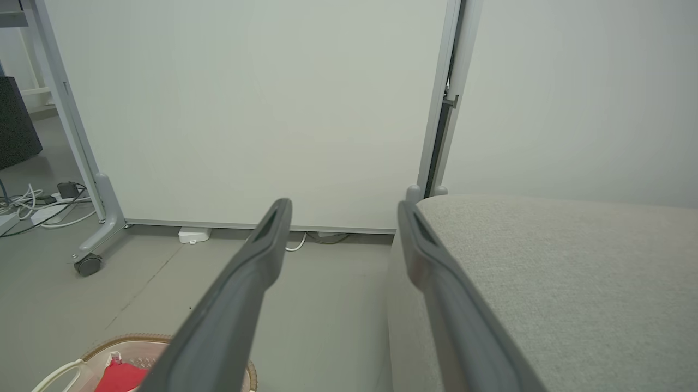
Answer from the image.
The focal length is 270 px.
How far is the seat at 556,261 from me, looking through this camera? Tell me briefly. The seat at 556,261 sits about 30.8 centimetres away.
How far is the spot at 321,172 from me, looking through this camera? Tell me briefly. The spot at 321,172 sits about 76.9 centimetres away.
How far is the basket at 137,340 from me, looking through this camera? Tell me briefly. The basket at 137,340 sits about 42.1 centimetres away.
